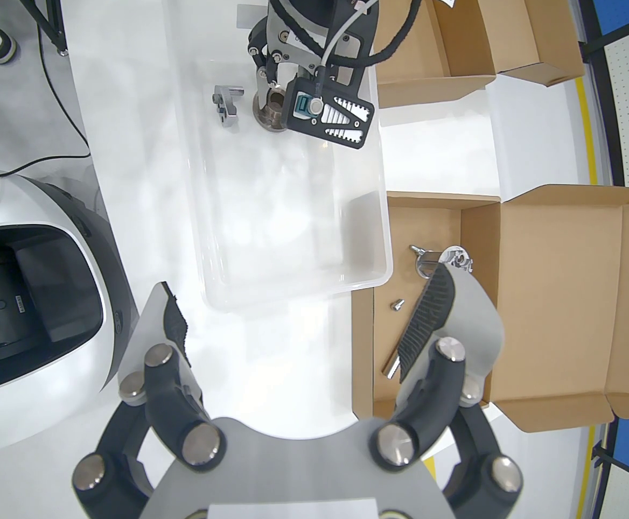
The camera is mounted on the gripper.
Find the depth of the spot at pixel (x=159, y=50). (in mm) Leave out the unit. 277
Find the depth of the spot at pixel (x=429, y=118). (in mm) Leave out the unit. 397
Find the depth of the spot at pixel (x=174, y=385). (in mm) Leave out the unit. 71
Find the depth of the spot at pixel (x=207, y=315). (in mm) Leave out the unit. 325
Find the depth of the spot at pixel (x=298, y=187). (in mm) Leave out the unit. 343
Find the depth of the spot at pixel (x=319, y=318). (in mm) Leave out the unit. 371
